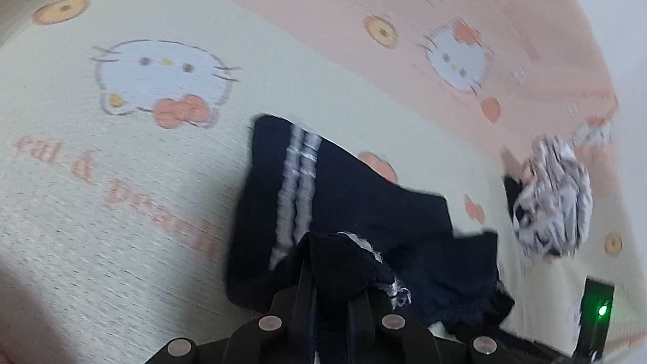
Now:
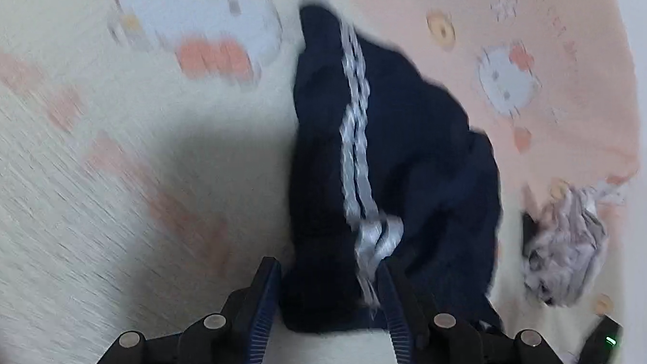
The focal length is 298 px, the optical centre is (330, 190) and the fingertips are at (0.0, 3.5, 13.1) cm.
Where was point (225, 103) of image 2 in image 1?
[195, 141]
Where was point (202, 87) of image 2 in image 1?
[175, 132]
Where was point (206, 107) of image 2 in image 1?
[182, 147]
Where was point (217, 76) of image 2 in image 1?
[185, 123]
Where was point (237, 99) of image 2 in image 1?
[203, 136]
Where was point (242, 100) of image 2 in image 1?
[207, 135]
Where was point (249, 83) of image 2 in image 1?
[210, 121]
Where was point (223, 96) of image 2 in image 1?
[192, 136]
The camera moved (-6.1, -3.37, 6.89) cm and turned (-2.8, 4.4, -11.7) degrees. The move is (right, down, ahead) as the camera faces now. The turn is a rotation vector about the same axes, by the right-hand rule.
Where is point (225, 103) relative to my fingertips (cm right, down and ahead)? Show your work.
Match in image 1: (195, 141)
Lens distortion: too large to triangulate
Depth ≈ 11.8 cm
Right of the camera ≈ -4.5 cm
Down from the camera ≈ -3.7 cm
Offset = (right, down, depth) - fingertips = (-4.5, -3.7, 11.8) - (0.0, 3.5, 13.1) = (-4.5, -7.2, -1.3) cm
Between the fingers? no
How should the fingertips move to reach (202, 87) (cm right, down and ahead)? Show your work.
Match in image 1: (175, 132)
Lens distortion: too large to triangulate
Depth ≈ 11.2 cm
Right of the camera ≈ -5.4 cm
Down from the camera ≈ -4.4 cm
Offset = (right, down, depth) - fingertips = (-5.4, -4.4, 11.2) - (0.0, 3.5, 13.1) = (-5.4, -7.9, -1.9) cm
Between the fingers? no
